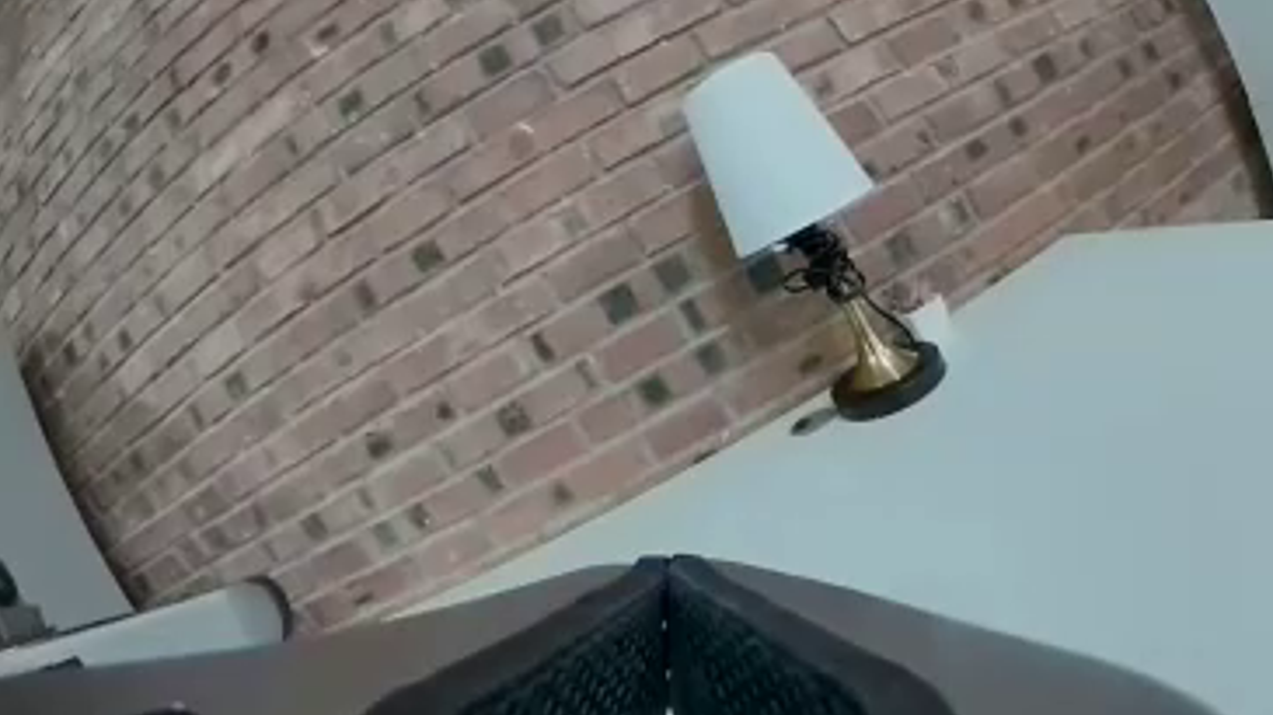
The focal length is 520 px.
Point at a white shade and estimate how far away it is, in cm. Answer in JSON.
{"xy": [779, 169], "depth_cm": 48.2}
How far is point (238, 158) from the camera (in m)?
0.620
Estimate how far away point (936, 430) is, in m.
0.447
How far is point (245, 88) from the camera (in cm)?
61.4
